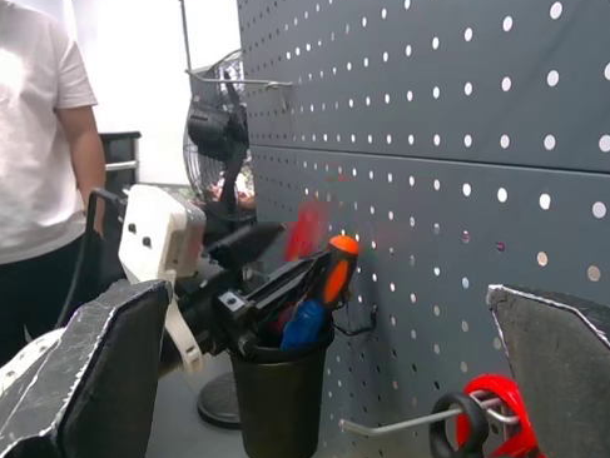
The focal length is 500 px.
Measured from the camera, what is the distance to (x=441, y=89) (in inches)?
10.30

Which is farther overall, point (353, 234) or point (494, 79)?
point (353, 234)

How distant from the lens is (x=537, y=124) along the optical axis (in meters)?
0.210

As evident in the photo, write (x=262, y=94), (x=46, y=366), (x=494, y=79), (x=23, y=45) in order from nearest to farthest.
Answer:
(x=46, y=366) < (x=494, y=79) < (x=262, y=94) < (x=23, y=45)

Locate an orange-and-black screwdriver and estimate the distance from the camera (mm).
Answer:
[337,269], 353 mm

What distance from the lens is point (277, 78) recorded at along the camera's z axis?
49.5cm

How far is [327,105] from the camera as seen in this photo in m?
0.392

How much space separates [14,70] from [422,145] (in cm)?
91.7

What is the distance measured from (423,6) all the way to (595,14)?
4.08 inches

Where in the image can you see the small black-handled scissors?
(456, 436)

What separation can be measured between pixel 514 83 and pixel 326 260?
7.05 inches

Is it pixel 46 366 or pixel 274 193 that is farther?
pixel 274 193

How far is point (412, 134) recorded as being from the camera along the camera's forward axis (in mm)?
294

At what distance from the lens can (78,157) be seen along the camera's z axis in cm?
99.2

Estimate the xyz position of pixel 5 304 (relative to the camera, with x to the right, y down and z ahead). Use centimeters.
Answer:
(-58.5, 14.8, 94.1)

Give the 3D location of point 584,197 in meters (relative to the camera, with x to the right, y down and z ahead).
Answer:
(0.111, -0.013, 0.198)

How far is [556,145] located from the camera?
0.205m

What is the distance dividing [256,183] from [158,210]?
0.367 meters

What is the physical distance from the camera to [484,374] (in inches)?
10.43

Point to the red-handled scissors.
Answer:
(515, 441)
